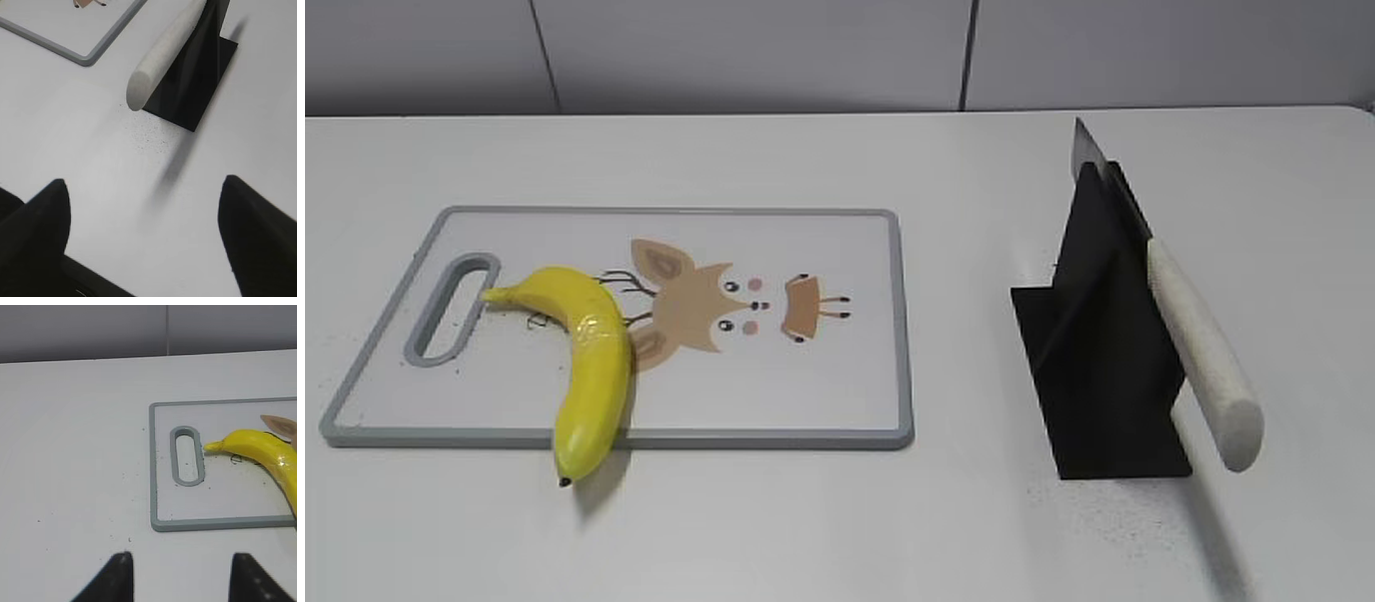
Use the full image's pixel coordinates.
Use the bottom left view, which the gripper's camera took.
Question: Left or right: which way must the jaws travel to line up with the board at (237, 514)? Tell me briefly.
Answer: Looks like right.

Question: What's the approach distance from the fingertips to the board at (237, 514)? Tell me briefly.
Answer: The board at (237, 514): 0.297 meters.

